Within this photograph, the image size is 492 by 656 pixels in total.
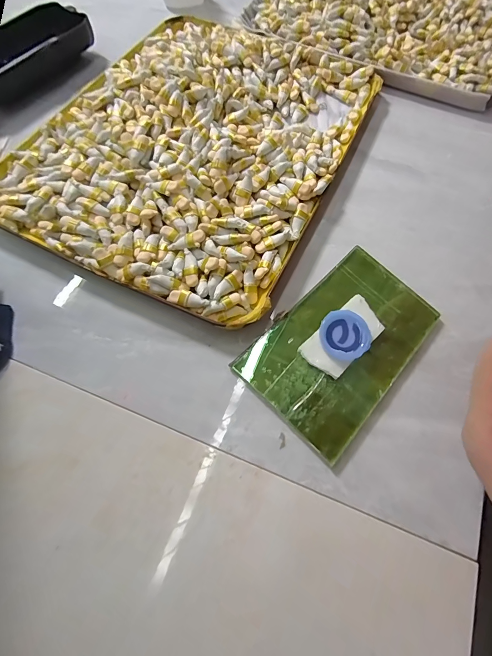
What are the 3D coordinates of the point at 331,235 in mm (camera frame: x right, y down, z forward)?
(57, -61, 201)

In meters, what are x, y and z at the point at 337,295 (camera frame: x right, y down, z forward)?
(0.055, -0.020, 0.183)

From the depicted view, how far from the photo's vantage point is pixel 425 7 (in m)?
0.244

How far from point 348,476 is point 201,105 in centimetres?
25.1

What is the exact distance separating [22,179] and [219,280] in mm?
150

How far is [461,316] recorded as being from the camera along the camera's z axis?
0.175 meters

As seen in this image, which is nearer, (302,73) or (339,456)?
(339,456)

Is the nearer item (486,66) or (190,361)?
(190,361)

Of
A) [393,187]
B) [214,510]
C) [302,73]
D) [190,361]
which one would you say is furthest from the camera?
[302,73]

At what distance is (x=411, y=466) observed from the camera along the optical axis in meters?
0.155

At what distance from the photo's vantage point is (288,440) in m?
0.166

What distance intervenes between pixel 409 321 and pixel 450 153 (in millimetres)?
148

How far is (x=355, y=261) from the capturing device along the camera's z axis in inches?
7.36

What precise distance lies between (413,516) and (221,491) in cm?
8.8

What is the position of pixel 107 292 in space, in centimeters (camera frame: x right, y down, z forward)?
(-7.8, -2.2, 20.0)

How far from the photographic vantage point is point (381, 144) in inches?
8.71

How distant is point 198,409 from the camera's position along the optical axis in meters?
0.176

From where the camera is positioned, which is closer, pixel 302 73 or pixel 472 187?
pixel 472 187

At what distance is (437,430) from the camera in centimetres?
15.8

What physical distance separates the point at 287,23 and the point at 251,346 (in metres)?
0.288

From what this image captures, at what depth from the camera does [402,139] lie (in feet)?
0.731

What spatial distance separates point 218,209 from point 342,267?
0.082m

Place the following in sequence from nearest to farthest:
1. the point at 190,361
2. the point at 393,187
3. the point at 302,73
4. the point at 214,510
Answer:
the point at 214,510 → the point at 190,361 → the point at 393,187 → the point at 302,73
